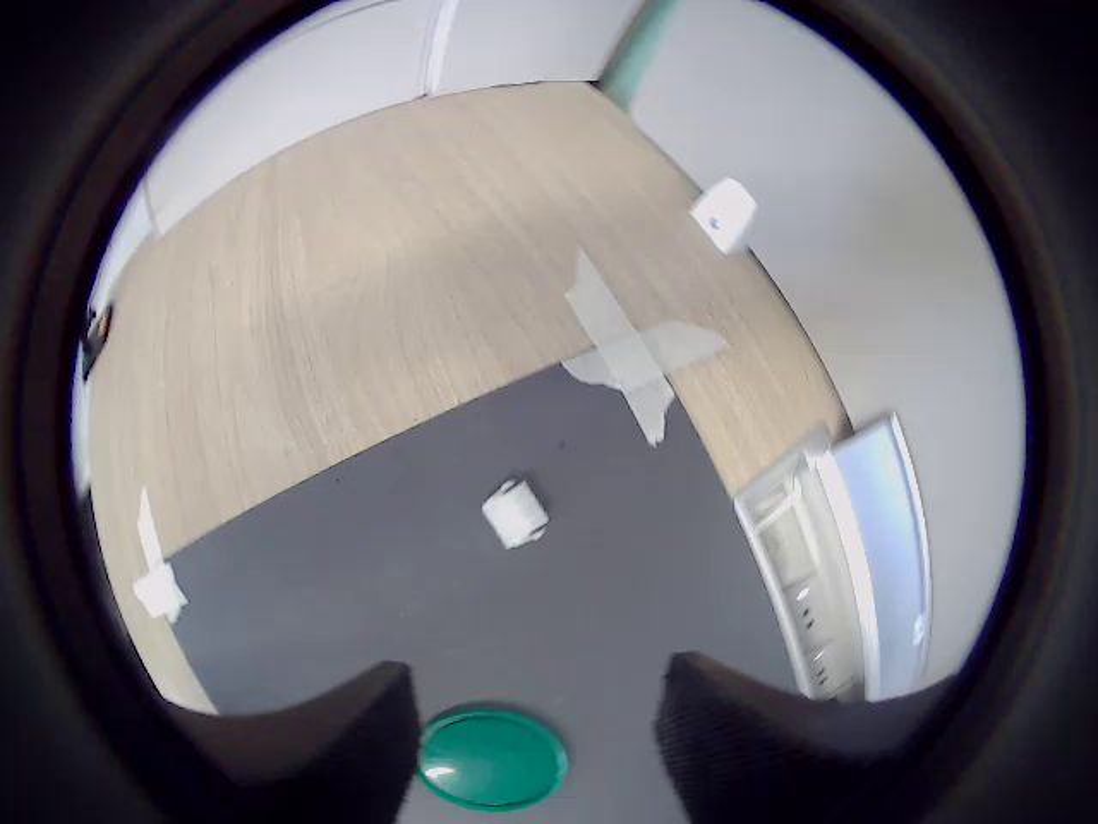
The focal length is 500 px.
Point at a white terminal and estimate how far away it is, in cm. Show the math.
Pixel: (517, 510)
Edge pixels: (498, 488), (532, 540)
Size in the image = √((532 − 498)² + (540 − 488)²) = 62 px
True size ≈ 3.1 cm
Distance = focal length × true size / size in the image = 500 × 3.1 / 62 = 25.0 cm
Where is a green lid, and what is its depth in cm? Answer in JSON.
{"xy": [493, 759], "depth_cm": 19.7}
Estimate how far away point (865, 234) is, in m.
0.210
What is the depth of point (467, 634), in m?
0.223
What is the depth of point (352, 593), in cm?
21.5
